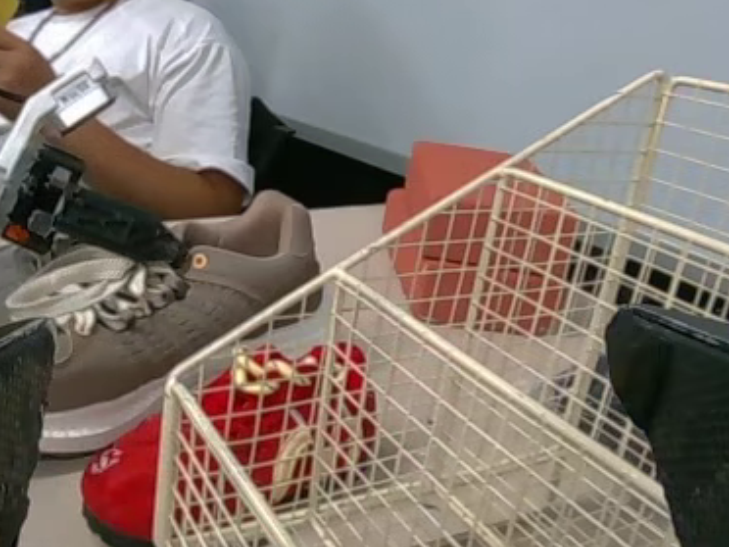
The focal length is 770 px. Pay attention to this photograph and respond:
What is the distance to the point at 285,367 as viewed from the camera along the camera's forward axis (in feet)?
1.164

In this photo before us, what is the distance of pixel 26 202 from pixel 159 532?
7.82 inches

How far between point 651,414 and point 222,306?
0.337 m

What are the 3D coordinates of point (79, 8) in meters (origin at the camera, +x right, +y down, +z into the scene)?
(-0.356, -0.331, 0.908)

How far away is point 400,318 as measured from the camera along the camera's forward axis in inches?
10.17

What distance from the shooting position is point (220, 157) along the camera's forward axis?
89.8 centimetres

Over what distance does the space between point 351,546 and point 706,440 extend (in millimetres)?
271

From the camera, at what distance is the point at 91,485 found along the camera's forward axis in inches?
12.42

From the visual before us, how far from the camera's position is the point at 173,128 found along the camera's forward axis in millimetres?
901

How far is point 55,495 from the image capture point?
1.155ft

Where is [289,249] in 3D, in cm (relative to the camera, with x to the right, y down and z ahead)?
(-4.7, -1.4, 45.7)

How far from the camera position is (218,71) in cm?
91.0

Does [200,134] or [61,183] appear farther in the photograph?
[200,134]

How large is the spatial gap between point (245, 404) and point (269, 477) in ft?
0.122

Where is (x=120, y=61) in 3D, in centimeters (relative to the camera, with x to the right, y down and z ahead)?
(-29.8, -25.8, 89.4)

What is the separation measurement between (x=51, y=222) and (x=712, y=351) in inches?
14.39

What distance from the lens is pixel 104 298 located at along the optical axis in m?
0.375

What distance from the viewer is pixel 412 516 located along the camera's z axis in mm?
347

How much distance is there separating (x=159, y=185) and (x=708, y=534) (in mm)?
835
